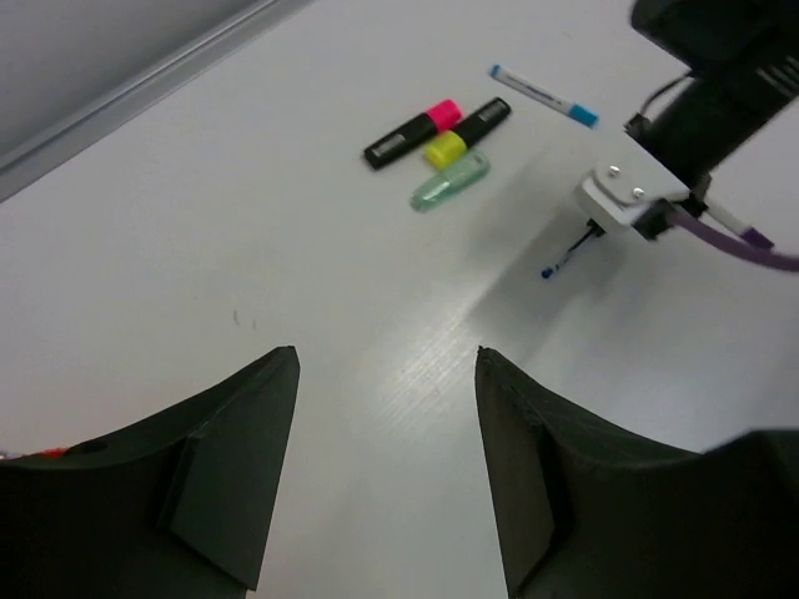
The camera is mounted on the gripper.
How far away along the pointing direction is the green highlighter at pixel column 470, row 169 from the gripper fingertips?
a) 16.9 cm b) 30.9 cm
b
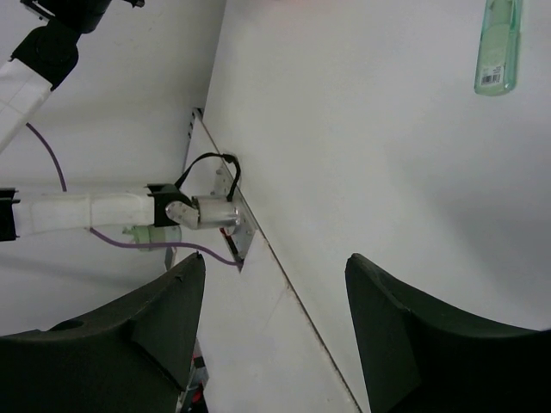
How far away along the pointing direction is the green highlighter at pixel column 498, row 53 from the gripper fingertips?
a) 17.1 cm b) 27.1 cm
a
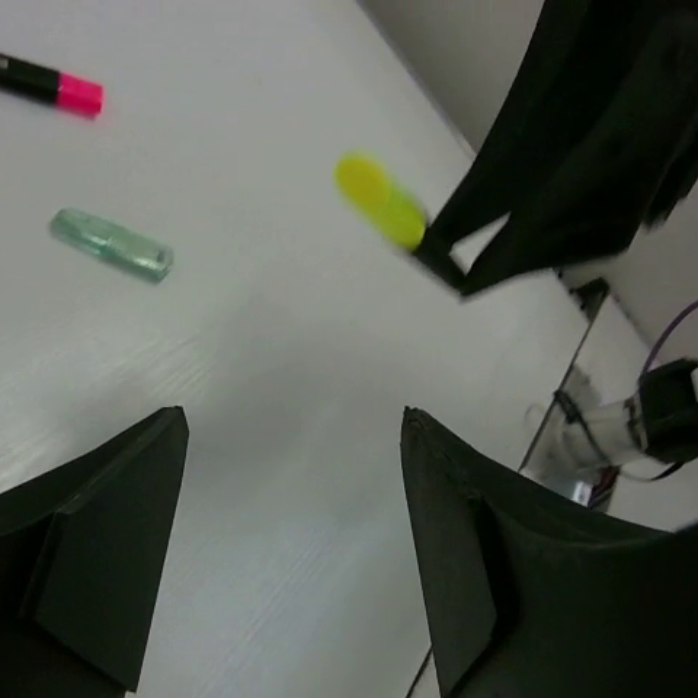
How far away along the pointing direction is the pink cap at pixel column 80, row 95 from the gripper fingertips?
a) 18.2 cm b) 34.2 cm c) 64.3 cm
b
